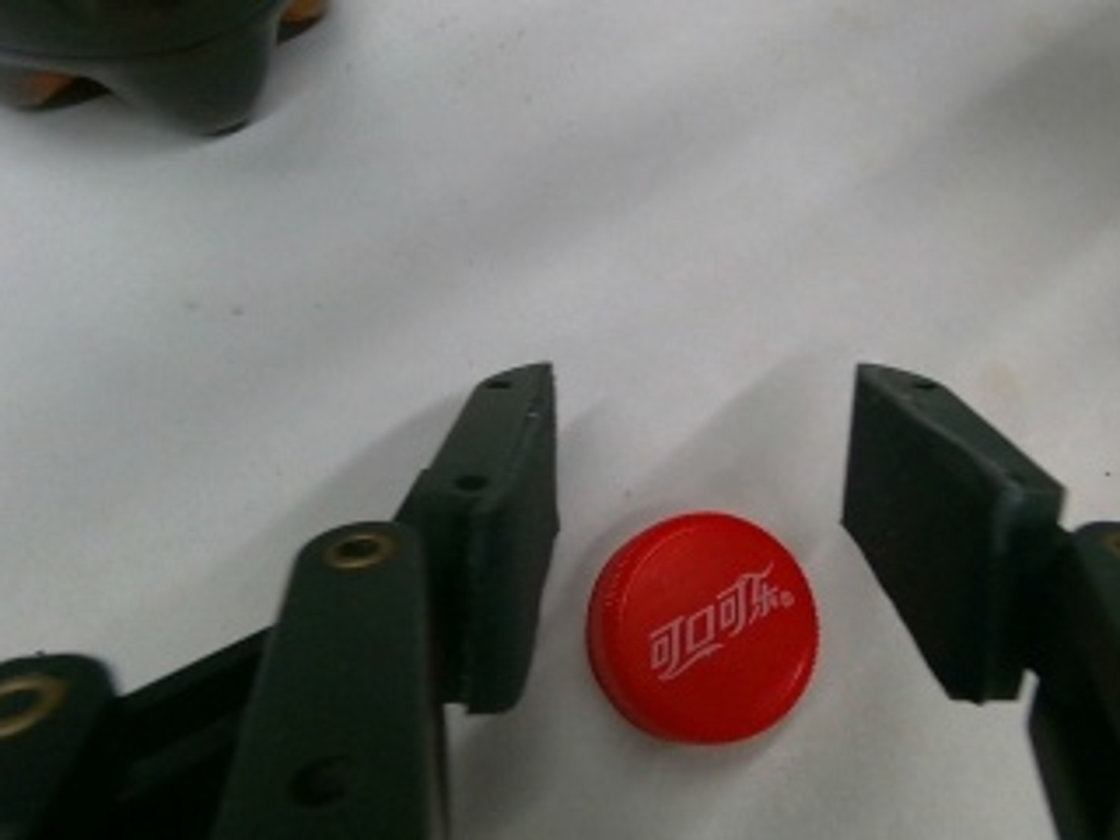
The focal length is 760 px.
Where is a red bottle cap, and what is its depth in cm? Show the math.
Pixel: (701, 628)
Opposite edges: (703, 512), (703, 743)
Span in the image = 743 − 512 = 231 px
Actual span ≈ 3.1 cm
Depth = focal length × actual span / span in the image = 760 × 3.1 / 231 = 10.2 cm
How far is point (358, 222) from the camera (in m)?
0.120
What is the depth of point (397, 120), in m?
0.127
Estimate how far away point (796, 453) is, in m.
0.125
